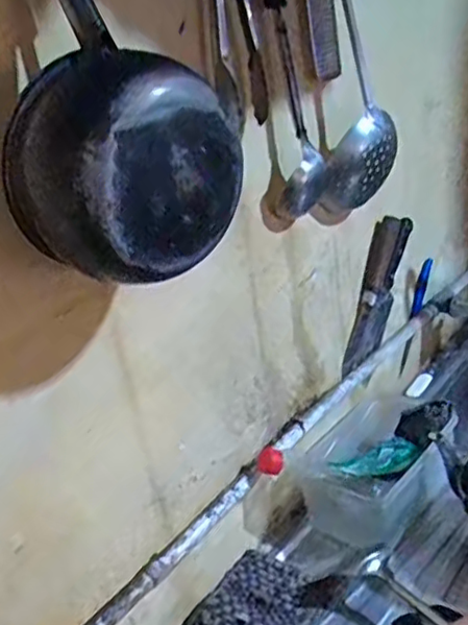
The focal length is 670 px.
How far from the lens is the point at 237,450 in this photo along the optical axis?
2.889 feet

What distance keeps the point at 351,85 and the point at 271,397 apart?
0.453m

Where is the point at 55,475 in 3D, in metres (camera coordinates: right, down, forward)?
(-0.176, 0.161, 0.681)

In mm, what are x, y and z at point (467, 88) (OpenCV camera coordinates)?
(523, -502, 1447)

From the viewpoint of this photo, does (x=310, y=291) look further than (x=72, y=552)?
Yes

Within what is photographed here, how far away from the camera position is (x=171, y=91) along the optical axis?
0.510 meters

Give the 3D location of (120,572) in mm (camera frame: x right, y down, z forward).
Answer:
(-123, 283, 750)

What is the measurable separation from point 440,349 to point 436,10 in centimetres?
68.2

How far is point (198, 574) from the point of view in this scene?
0.855 meters

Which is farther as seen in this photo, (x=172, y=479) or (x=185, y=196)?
(x=172, y=479)

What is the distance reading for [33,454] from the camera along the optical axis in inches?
25.89

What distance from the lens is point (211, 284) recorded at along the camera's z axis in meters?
0.794

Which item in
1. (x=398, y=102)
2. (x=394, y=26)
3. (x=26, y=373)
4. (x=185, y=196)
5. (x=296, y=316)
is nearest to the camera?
(x=185, y=196)

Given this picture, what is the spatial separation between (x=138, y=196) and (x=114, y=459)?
0.337 m

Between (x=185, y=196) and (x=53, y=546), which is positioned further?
(x=53, y=546)

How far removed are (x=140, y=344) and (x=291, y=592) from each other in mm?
393

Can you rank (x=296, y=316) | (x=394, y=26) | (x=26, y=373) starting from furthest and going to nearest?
(x=394, y=26) > (x=296, y=316) > (x=26, y=373)

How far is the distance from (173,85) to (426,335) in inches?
39.98

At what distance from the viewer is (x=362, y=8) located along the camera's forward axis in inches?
53.99

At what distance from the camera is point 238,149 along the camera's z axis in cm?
57.2

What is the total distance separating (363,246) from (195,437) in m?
0.435

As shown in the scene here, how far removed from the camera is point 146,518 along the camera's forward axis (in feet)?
2.573

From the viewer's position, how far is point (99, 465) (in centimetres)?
71.8
